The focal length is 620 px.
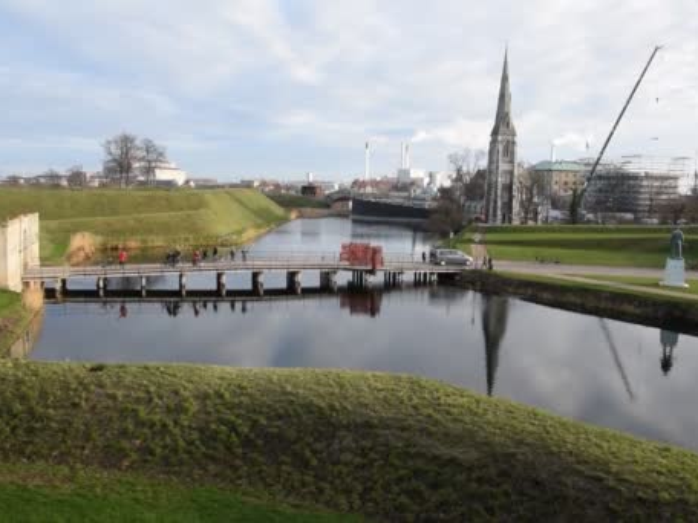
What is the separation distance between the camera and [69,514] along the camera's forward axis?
1048cm

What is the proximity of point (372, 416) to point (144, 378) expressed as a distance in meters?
6.41

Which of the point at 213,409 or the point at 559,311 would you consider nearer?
the point at 213,409

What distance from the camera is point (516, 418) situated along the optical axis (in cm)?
1560

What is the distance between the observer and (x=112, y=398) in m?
15.3

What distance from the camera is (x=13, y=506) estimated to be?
34.6 ft

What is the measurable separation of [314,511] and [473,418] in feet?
17.5

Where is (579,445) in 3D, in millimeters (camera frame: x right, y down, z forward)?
(5157, 4132, 13876)

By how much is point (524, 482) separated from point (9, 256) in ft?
103

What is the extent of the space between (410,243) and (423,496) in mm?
67704

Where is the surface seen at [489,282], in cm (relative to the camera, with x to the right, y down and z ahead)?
(992, 147, 4384)

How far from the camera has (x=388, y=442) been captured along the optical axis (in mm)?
13827

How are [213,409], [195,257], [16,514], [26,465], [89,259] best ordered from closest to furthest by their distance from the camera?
[16,514]
[26,465]
[213,409]
[195,257]
[89,259]

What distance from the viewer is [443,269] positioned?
153 feet

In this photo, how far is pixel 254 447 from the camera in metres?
13.6

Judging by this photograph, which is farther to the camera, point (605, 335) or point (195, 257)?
point (195, 257)

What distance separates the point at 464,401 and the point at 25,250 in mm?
32071

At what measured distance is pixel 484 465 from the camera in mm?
12840

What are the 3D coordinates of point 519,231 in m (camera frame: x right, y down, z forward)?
(19.90, -3.48, 72.18)

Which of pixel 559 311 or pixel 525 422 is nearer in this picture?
pixel 525 422

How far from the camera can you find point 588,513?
37.3 feet

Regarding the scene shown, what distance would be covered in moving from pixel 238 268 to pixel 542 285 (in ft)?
66.5

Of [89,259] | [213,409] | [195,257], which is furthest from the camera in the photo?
[89,259]
